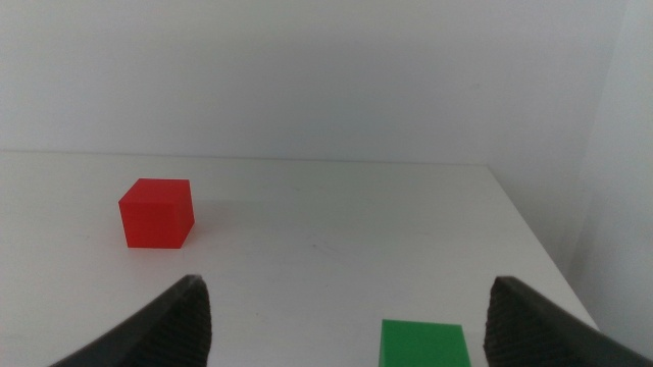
The in-plane displacement between the gripper axis and the green cube seen at <420, 345> amounts to 5.0cm to the right and 11.9cm down.
The gap from the gripper tips to the red cube seen at <155, 204> is around 35.8cm.
Measured along the approach axis, the fingertips are short of the green cube seen at <420, 345> by 13.0cm.
